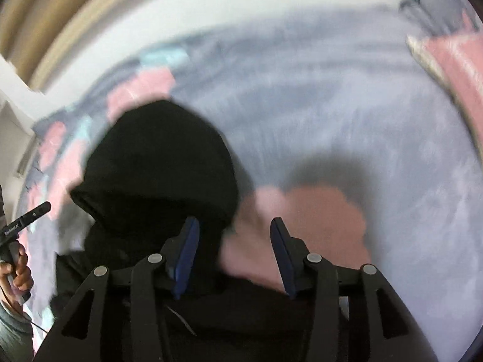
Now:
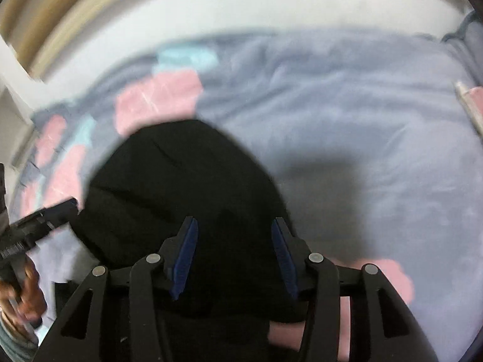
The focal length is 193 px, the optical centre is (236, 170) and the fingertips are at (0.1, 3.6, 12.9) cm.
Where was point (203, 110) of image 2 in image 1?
[175, 94]
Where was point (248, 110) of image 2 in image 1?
[209, 89]
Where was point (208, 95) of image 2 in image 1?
[179, 83]
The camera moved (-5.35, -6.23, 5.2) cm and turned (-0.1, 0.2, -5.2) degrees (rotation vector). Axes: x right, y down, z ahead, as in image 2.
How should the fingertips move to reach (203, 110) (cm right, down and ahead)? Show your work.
Match in image 1: (175, 94)
Lens distortion: too large to triangulate
Depth ≈ 28.7 cm
Right of the camera ≈ -5.1 cm
Down from the camera ≈ -9.4 cm
Offset = (right, down, depth) − fingertips = (-5.1, -9.4, 28.7) − (0.1, 3.6, 12.9) = (-5.2, -13.0, 15.8) cm
Between the fingers? no
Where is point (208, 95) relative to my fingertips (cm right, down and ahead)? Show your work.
Match in image 1: (179, 83)
Lens distortion: too large to triangulate
Depth ≈ 29.7 cm
Right of the camera ≈ -4.6 cm
Down from the camera ≈ -12.4 cm
Offset = (right, down, depth) − fingertips = (-4.6, -12.4, 29.7) − (0.1, 3.6, 12.9) = (-4.7, -16.0, 16.8) cm
Between the fingers? no
